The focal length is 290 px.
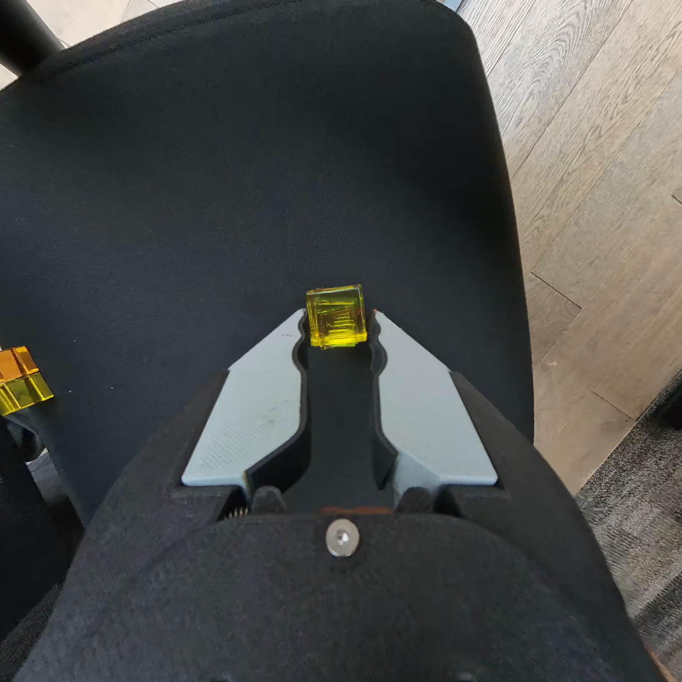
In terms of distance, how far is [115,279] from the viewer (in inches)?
8.77

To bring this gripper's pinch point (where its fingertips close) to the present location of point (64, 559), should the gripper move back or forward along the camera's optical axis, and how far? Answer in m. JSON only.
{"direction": "forward", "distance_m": 0.116}

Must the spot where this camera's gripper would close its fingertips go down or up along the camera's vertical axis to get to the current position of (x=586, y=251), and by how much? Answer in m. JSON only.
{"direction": "up", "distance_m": 0.196}

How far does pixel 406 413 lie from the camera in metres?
0.079

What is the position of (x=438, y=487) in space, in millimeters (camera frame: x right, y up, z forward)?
(21, -32, 63)

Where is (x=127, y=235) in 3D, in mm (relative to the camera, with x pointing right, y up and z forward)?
(-158, 79, 213)

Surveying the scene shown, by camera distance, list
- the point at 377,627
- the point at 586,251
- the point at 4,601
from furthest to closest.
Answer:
the point at 586,251, the point at 4,601, the point at 377,627

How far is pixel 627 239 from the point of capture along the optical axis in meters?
0.666

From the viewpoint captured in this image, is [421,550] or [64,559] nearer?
[421,550]

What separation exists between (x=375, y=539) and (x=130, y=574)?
42mm

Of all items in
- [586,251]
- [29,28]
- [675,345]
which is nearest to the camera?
[29,28]

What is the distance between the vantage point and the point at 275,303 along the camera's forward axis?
0.729 feet

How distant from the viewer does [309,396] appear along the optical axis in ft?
0.784

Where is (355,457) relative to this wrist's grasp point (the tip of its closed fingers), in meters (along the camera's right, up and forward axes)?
(0.013, -0.115, 0.096)

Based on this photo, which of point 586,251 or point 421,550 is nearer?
point 421,550

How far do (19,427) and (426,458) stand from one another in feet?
1.396

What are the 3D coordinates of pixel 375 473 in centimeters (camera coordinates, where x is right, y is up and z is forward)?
(0.9, -3.7, 7.9)

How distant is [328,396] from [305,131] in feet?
0.631

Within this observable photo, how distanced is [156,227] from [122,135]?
0.192 feet

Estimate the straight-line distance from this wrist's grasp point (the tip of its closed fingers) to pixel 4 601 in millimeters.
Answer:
340

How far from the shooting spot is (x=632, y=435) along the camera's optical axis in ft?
2.548

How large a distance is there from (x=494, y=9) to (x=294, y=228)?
76.3 cm

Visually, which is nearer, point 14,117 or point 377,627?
point 377,627

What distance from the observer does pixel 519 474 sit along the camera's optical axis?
64 millimetres

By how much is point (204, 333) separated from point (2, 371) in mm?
174

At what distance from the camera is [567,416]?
29.84 inches

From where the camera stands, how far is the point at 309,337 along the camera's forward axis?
0.132 metres
